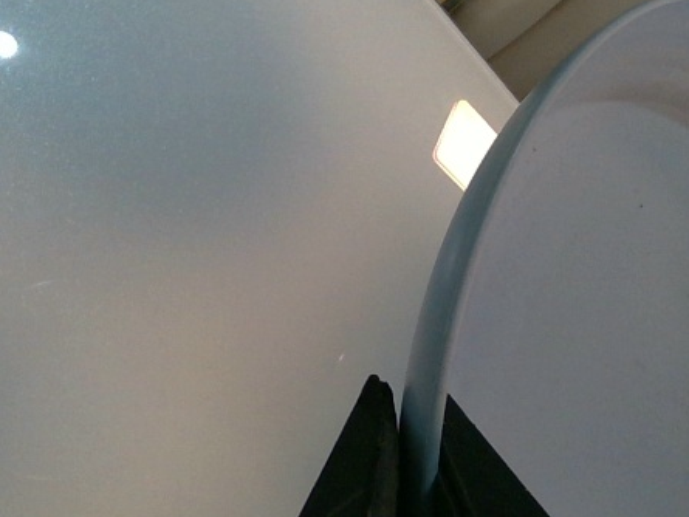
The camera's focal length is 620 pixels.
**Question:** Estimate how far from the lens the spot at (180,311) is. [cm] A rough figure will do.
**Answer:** 37cm

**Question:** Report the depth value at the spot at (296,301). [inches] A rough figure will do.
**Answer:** 17in

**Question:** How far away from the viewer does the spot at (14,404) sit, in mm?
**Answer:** 308mm

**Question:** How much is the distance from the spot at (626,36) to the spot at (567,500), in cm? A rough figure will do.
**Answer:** 10cm

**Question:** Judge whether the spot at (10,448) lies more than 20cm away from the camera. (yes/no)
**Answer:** Yes

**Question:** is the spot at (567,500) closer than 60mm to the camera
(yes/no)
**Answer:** No

